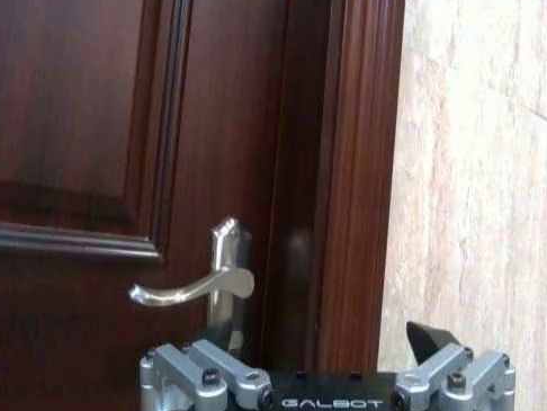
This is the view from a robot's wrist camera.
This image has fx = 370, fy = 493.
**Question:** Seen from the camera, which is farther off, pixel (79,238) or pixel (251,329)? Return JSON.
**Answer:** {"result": "pixel (251,329)"}

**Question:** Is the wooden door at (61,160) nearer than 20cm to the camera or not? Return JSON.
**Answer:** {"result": false}

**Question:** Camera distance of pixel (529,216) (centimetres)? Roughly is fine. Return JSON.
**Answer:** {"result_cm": 51}

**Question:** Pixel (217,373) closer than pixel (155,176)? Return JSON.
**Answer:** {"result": true}

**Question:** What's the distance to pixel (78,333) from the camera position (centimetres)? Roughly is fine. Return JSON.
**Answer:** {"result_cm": 37}

